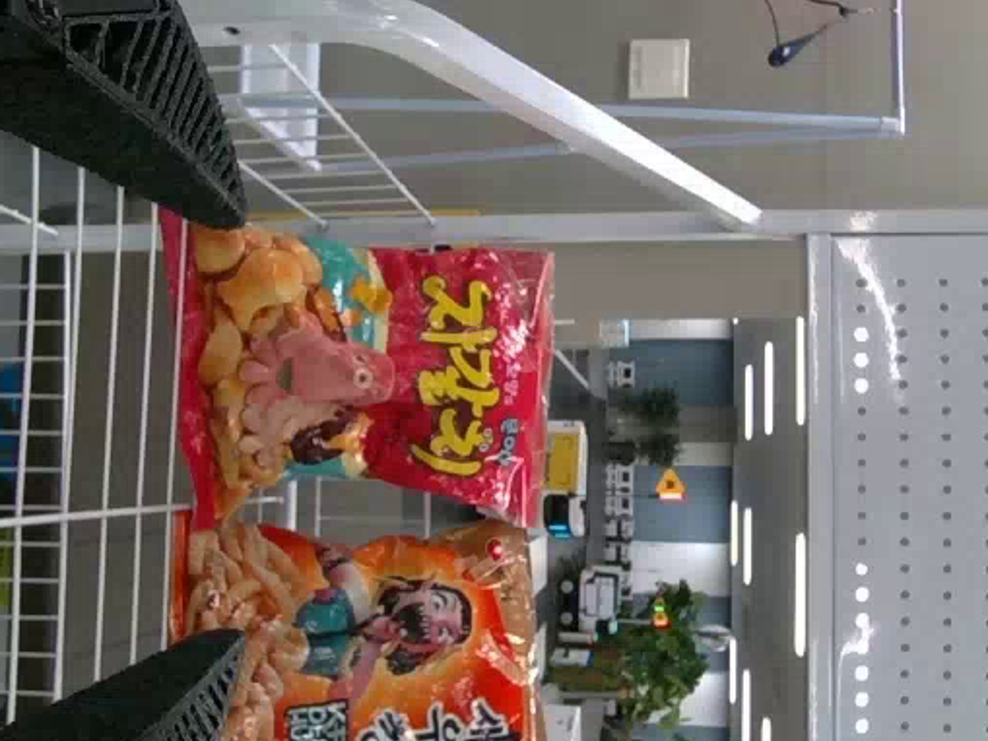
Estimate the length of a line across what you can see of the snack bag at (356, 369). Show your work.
Real span: about 21.6 cm
Edge pixels: (182, 370), (551, 368)
Span in the image = sqrt((551 - 182)^2 + (370 - 368)^2) = 369 px
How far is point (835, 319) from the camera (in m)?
0.478
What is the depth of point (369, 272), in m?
0.441
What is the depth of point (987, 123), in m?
1.424
